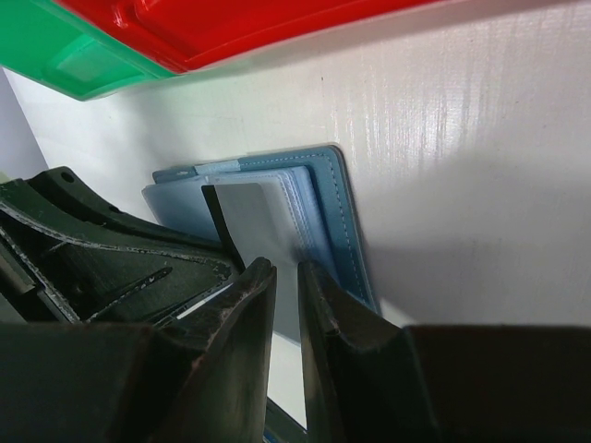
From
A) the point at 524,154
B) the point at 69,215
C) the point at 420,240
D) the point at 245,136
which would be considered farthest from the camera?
the point at 69,215

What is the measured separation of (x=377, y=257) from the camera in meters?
0.133

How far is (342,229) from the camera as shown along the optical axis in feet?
0.444

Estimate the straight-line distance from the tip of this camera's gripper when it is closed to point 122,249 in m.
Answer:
0.087

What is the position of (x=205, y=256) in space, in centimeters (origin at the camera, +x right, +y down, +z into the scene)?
(-4.6, 2.0, 19.1)

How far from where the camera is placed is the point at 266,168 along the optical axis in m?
0.152

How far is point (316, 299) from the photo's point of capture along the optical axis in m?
0.094

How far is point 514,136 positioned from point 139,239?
6.71 inches

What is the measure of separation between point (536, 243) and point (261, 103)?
0.105 m

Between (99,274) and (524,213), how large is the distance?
185 millimetres

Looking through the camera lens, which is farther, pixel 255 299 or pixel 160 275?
pixel 160 275

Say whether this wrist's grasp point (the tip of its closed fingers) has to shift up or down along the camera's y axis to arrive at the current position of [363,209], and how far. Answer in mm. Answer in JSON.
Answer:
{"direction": "up", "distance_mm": 22}

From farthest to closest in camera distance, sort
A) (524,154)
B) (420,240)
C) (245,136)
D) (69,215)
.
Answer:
1. (69,215)
2. (245,136)
3. (420,240)
4. (524,154)

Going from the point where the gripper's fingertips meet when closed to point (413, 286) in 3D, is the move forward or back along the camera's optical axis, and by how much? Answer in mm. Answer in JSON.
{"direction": "back", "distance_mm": 22}

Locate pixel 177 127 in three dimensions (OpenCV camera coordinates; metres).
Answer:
(-0.064, -0.051, 0.202)

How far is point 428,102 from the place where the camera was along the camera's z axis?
97 mm

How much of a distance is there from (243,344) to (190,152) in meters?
0.156

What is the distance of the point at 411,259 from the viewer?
12.3 centimetres

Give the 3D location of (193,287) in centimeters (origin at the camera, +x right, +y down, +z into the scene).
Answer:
(-5.4, 3.7, 19.6)

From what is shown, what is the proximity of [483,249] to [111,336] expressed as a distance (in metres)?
0.100

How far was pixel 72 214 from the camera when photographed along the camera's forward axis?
18.7 cm

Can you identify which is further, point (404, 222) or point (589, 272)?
point (404, 222)

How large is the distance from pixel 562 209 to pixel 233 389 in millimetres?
83

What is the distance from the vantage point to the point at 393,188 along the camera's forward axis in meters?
0.116

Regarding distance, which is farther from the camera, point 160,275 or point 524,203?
point 160,275

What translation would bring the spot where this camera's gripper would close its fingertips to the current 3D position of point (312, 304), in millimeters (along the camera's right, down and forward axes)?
(7, 3, -57)

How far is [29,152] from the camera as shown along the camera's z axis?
1.914ft
